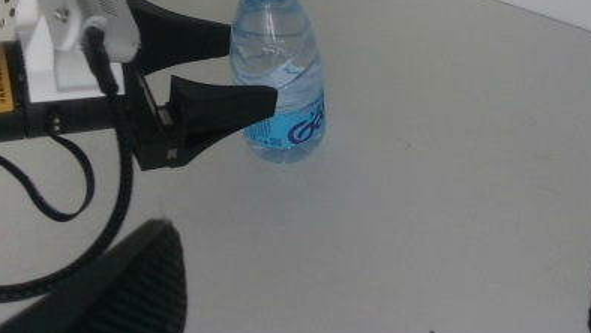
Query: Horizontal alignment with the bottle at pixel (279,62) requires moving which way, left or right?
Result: left
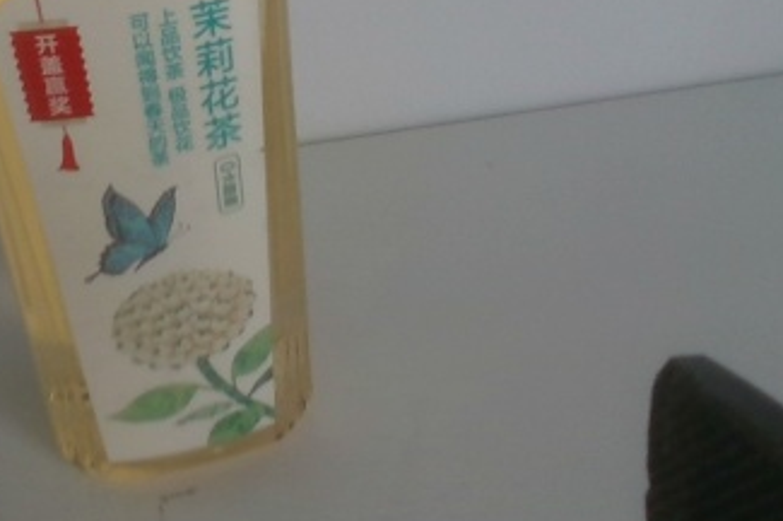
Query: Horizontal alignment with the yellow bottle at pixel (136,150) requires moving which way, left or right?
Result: left
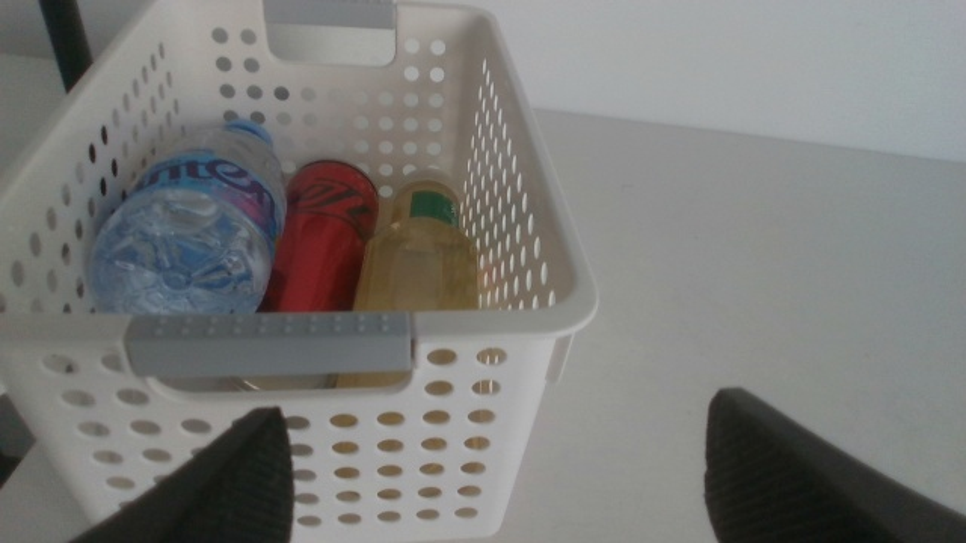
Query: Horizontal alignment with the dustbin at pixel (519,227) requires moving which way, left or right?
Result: right
